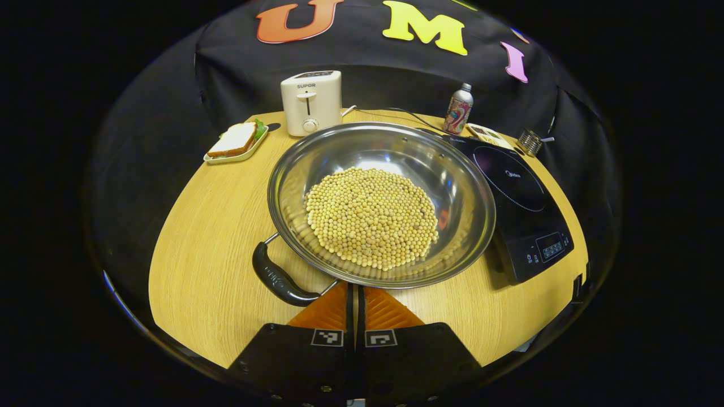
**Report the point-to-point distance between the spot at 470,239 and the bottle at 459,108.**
16 inches

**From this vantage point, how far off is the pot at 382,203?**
9 inches

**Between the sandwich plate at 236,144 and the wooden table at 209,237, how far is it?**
8 inches

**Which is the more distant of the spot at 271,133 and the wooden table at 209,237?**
The spot at 271,133

